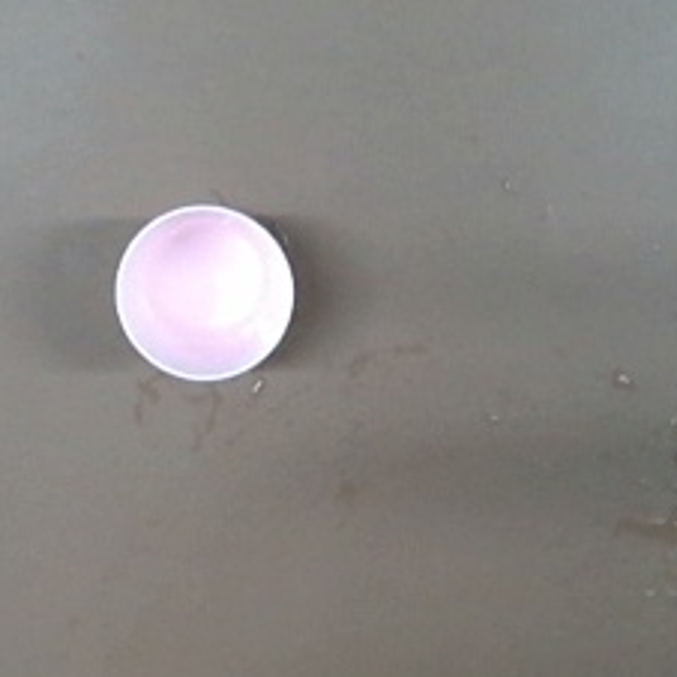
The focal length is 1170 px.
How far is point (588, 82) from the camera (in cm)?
56.5
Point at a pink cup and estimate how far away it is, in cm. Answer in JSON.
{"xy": [202, 292], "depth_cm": 56.9}
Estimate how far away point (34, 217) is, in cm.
58.3
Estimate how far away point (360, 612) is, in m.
0.621
